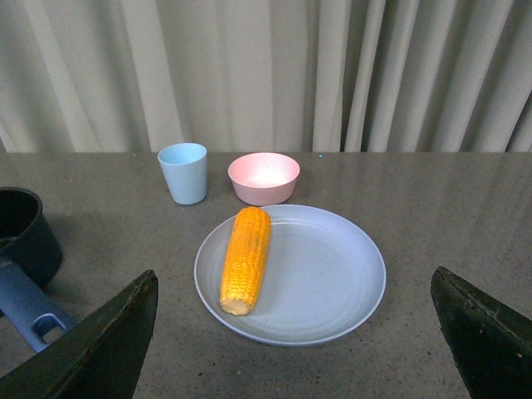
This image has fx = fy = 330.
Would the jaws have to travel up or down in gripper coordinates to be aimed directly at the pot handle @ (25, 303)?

Down.

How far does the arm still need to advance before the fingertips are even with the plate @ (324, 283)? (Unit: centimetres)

22.2 centimetres.

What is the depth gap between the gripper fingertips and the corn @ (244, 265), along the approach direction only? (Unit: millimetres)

209 millimetres.

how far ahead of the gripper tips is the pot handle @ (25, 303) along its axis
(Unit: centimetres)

12.0 centimetres.

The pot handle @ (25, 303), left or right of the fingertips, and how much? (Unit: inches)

8.3 inches to the left.

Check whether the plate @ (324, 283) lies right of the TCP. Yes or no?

Yes.

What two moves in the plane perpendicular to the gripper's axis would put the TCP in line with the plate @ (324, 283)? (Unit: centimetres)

6.2 centimetres to the right, 21.3 centimetres down.

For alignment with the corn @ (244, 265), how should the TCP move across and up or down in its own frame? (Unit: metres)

0.033 metres to the left, 0.175 metres down.

